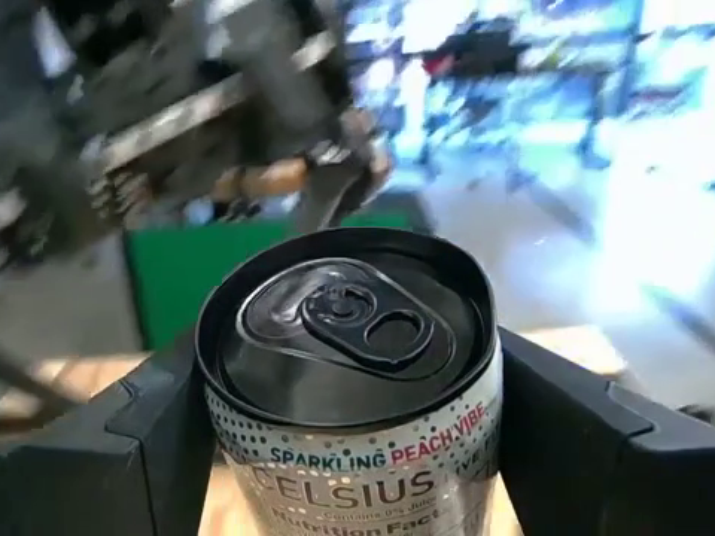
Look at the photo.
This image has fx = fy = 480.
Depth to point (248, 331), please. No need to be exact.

9 cm

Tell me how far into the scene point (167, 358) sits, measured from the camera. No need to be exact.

8 cm

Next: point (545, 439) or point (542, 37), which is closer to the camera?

point (545, 439)

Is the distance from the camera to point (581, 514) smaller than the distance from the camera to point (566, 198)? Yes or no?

yes

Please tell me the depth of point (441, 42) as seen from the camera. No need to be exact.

376 cm

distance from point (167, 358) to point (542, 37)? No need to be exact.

435 cm

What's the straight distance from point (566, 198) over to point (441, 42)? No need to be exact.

152 cm

